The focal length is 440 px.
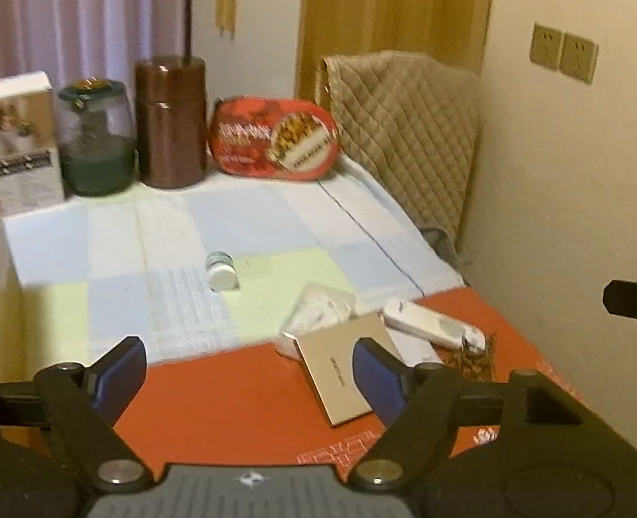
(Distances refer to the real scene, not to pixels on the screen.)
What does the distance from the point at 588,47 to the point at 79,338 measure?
3.293 feet

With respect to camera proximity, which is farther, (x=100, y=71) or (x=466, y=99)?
(x=100, y=71)

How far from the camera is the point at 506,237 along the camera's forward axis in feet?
3.394

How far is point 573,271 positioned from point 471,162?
38.5 cm

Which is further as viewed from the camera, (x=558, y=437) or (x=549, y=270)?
(x=549, y=270)

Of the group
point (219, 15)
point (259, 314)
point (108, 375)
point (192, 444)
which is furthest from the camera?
point (219, 15)

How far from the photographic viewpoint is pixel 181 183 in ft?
2.145

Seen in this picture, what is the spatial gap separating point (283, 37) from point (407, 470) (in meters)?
0.854

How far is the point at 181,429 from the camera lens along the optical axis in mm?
330

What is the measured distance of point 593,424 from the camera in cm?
6.8

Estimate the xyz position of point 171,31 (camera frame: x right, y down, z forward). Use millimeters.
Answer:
(-482, -778, 1306)

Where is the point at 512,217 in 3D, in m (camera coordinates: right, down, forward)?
(0.479, -0.095, 1.010)

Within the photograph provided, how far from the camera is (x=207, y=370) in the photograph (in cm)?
38.6

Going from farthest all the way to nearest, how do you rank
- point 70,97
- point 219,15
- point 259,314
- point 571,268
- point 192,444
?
1. point 219,15
2. point 571,268
3. point 70,97
4. point 259,314
5. point 192,444

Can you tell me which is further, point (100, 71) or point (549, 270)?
point (100, 71)

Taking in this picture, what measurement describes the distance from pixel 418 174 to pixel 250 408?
71.0 cm

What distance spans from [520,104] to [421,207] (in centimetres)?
34.6

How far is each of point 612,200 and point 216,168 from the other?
0.787 m

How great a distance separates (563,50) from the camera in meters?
0.767

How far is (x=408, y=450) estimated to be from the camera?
70 millimetres

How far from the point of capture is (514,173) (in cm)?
97.6

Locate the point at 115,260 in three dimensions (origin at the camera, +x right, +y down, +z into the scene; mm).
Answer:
(-243, 3, 493)

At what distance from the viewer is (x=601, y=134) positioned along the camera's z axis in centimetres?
74.9
